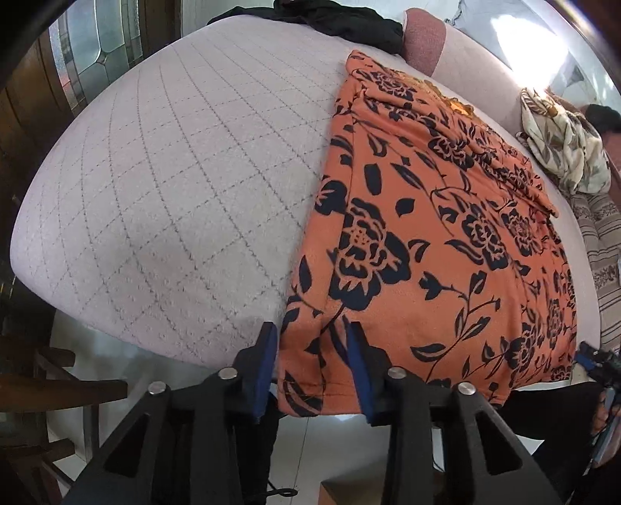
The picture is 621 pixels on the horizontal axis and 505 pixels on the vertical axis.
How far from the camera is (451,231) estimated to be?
0.158 m

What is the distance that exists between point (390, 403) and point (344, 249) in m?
0.089

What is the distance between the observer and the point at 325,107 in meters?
0.191

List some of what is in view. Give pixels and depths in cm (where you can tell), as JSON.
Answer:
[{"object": "quilted bed", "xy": [174, 175], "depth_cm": 13.5}, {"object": "orange dress", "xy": [434, 233], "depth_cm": 15.3}, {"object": "leaf-print cloth", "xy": [562, 144]}]

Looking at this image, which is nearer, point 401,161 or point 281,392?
point 281,392

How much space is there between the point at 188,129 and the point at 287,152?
0.283 feet

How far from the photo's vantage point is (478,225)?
0.172m

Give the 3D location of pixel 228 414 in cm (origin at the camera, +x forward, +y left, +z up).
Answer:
(6.3, 2.6, -4.8)

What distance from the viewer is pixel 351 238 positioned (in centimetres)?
13.8

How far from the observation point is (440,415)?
0.062 metres

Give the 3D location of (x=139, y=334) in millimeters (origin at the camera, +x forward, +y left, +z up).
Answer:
(110, 99, -40)

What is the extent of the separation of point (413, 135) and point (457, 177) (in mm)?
60

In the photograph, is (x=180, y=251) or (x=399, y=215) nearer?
(x=180, y=251)

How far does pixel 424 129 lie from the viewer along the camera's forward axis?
19.0 centimetres

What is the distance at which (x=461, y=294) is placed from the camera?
5.70 inches

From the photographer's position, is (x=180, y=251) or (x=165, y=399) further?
(x=180, y=251)

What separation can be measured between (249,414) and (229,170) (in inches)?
5.57

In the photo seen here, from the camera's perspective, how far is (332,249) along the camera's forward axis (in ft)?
0.435
